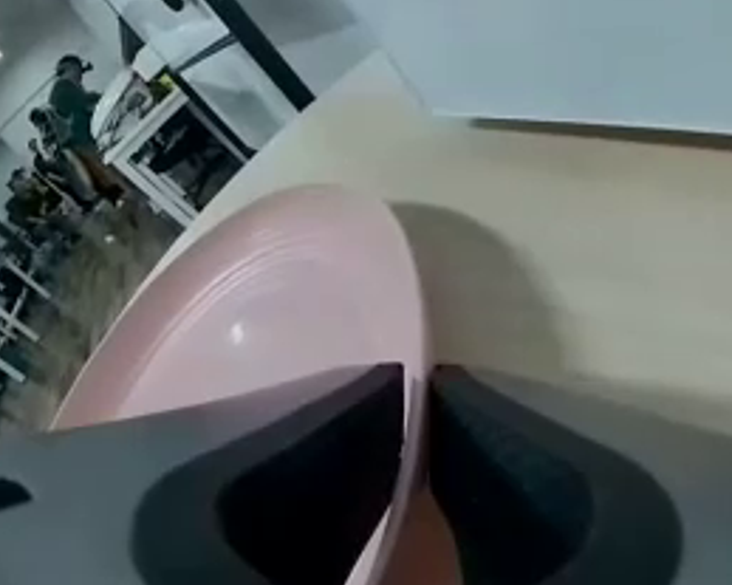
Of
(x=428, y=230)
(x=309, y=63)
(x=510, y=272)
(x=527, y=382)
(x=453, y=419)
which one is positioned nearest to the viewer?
(x=453, y=419)

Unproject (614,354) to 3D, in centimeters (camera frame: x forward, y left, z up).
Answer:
(11.2, -6.9, -2.1)

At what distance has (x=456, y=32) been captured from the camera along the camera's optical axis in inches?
5.16

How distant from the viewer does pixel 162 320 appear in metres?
0.245

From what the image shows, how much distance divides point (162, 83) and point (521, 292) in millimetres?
2378

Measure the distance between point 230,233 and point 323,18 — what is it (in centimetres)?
99.3

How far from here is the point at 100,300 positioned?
3.325 m

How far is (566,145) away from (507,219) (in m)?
0.042

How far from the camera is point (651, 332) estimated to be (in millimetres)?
107

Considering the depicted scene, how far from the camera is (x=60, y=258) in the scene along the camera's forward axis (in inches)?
179.61

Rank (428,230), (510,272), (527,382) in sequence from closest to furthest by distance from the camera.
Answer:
(527,382), (510,272), (428,230)

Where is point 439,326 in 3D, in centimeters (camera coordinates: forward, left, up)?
(16.0, -2.7, -1.3)

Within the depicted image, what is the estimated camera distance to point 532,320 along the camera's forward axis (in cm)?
13.5

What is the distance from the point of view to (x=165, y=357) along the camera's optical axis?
0.241 m

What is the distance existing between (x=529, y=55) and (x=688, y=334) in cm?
9.9

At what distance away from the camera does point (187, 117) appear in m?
2.783

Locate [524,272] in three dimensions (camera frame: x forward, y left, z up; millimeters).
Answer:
(146, -55, 5)

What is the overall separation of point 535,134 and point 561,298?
0.283ft

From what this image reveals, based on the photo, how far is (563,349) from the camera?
0.405 ft

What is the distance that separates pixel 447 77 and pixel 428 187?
2.37 inches

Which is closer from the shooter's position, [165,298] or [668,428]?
[668,428]

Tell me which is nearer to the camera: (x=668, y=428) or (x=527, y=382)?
(x=668, y=428)

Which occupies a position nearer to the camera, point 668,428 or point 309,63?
point 668,428
